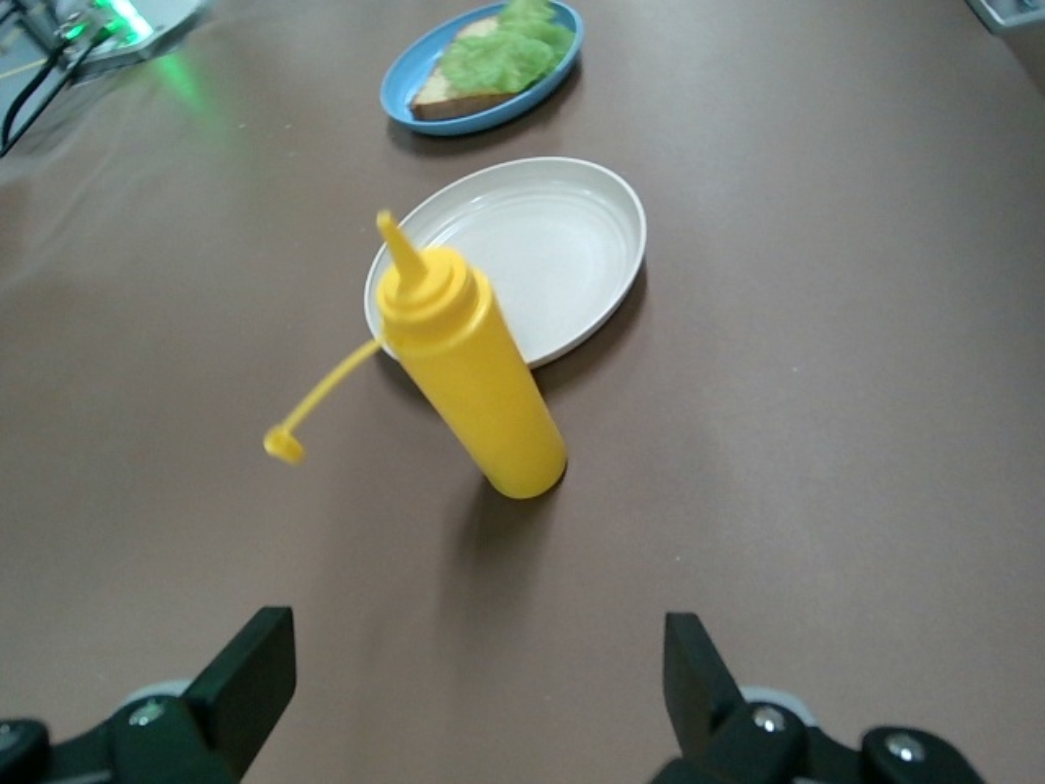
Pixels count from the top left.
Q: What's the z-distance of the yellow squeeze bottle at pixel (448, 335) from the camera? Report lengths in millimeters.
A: The yellow squeeze bottle at pixel (448, 335) sits about 232mm away.
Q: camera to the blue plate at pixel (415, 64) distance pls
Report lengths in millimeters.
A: I'd say 640mm.
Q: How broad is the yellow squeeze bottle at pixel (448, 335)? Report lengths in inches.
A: 1.7in, roughly.
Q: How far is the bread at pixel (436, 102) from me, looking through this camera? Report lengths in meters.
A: I'd estimate 0.572m.
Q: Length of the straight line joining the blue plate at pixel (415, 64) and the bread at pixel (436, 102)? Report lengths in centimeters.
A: About 10.3cm.
